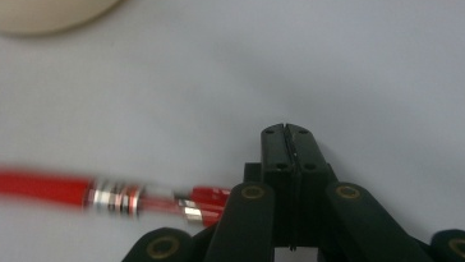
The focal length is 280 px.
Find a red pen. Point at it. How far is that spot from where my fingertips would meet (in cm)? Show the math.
Where the fingertips would meet: at (278, 150), depth ~ 11.2 cm
Red pen: at (82, 192), depth ~ 10.7 cm
Ahead = object depth - fingertip depth = 10.7 - 11.2 = -0.5 cm
Right of the fingertips ~ -7.6 cm
Down from the fingertips ~ 1.6 cm
Distance = sqrt(ahead**2 + right**2 + down**2) = sqrt((-0.5)**2 + (-7.6)**2 + 1.6**2) = 7.8 cm
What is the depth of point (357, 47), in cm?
13.4
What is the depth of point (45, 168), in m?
0.110
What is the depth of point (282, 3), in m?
0.142
